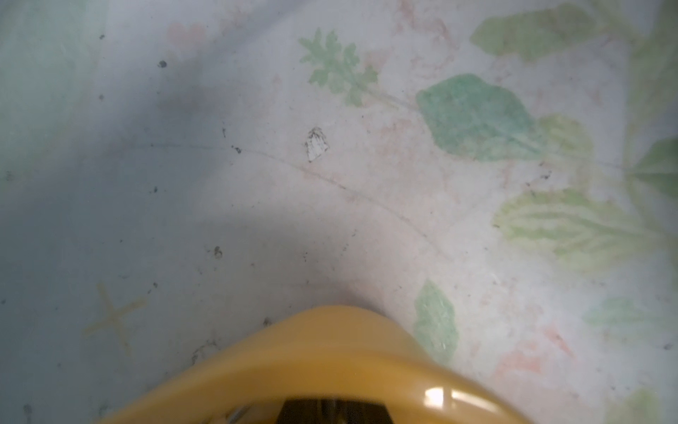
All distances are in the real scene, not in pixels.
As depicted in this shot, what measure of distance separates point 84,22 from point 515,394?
231 mm

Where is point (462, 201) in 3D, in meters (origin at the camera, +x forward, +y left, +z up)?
(0.096, -0.053, 0.009)

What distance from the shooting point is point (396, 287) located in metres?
0.098

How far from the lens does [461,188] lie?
9.6 centimetres

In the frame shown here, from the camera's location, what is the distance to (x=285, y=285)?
0.327ft

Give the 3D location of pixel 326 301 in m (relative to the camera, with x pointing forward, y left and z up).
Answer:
(0.099, 0.002, -0.029)

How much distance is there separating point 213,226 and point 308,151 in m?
0.050

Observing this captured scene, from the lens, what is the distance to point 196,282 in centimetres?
10.1

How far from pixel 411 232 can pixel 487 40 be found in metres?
0.077

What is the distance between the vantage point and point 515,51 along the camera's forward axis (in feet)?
0.308

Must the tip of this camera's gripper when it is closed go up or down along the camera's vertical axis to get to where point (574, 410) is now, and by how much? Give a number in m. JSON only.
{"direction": "down", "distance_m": 0.019}

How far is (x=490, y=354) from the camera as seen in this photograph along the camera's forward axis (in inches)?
3.80

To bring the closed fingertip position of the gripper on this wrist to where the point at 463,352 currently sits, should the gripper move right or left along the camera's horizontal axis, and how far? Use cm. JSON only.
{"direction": "right", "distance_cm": 5.4}

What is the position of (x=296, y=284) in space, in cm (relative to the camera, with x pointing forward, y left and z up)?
(9.9, 1.5, -2.3)

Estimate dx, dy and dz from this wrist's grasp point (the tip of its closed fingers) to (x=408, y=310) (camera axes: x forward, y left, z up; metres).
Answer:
(0.002, -0.031, 0.018)

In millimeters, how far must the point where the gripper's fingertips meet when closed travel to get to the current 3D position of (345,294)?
25

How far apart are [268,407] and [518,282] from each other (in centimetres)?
11.0

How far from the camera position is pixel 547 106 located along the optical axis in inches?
3.70

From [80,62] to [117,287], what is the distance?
9.1 centimetres

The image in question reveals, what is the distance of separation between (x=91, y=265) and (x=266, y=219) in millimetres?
79

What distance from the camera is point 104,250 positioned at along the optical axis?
10.3cm

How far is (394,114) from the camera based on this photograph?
0.097 metres
